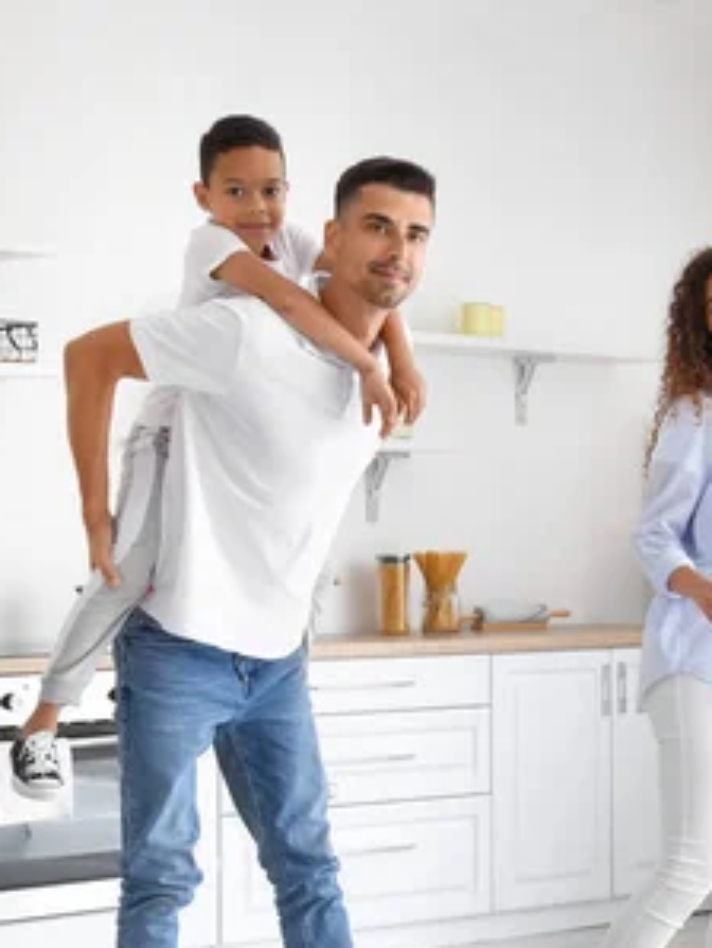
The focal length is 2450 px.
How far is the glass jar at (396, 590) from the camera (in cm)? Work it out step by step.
Opposite edges: (393, 553), (393, 637)
Actual size ≈ 22.4 cm
Size in pixels = 637 − 553 = 84 px
Depth = focal length × actual size / size in pixels = 2450 × 22.4 / 84 = 653.3 cm
